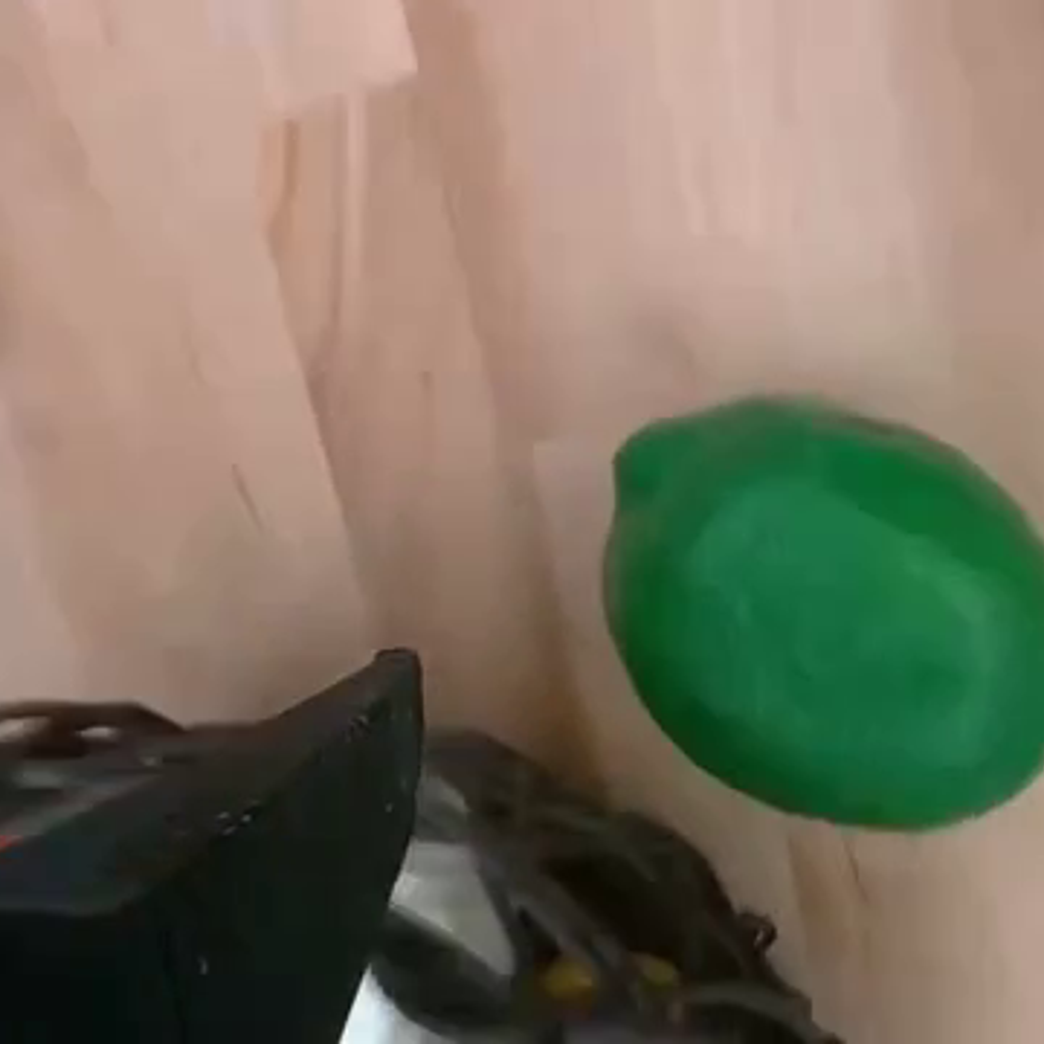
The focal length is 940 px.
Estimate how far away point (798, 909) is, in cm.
21.5
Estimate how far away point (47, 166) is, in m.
0.223
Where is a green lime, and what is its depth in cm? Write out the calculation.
Location: (833, 613)
Endpoints: (780, 807), (879, 423)
Size in the image = sqrt((879 - 780)^2 + (807 - 423)^2) = 397 px
Physical size ≈ 6.4 cm
Distance = focal length * physical size / size in the image = 940 * 6.4 / 397 = 15.2 cm
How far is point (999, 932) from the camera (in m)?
0.203
